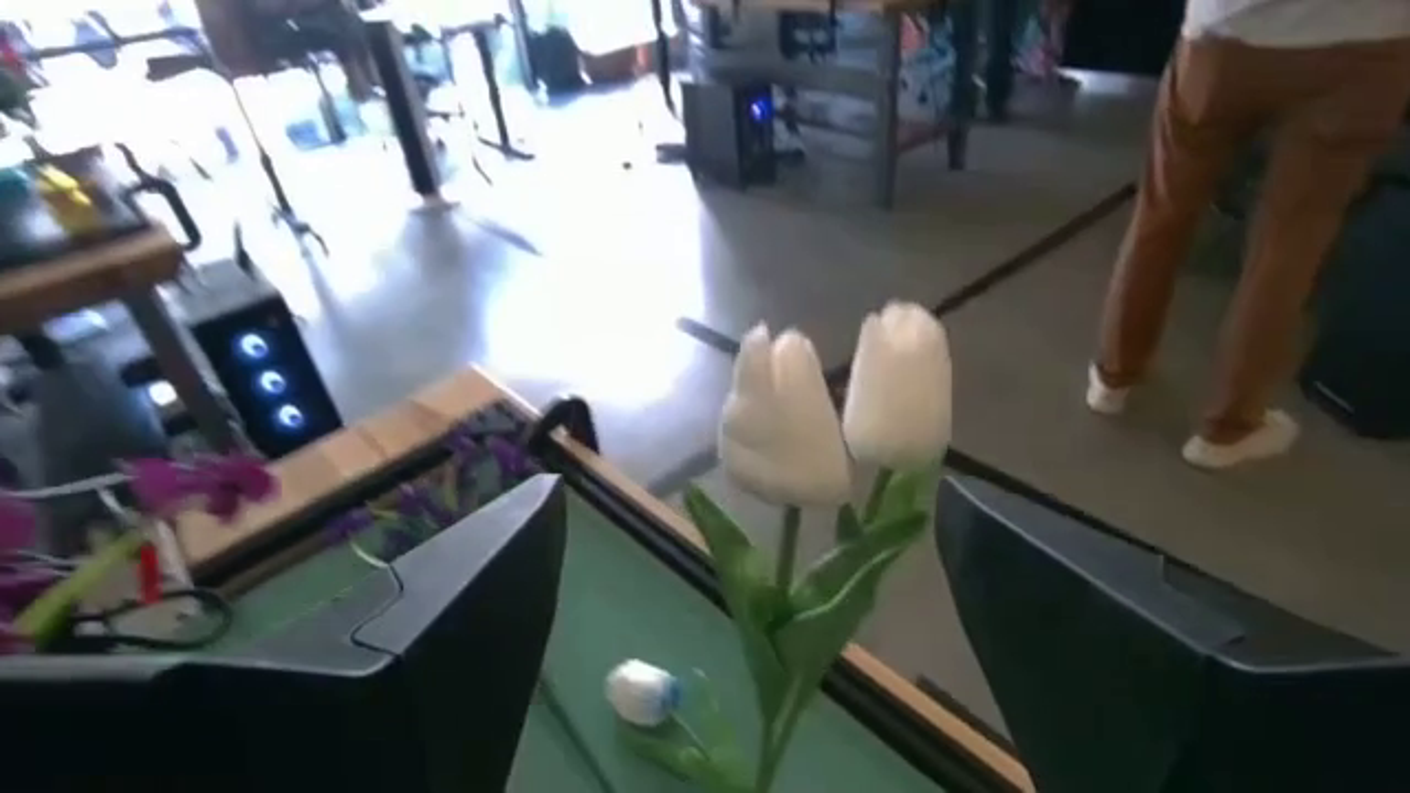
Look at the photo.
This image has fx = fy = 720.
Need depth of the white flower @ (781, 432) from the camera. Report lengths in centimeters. Close to 16.5 centimeters.
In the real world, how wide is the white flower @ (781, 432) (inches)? Best guess: 1.0 inches.
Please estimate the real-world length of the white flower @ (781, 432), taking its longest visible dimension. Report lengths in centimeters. It measures roughly 4.0 centimeters.
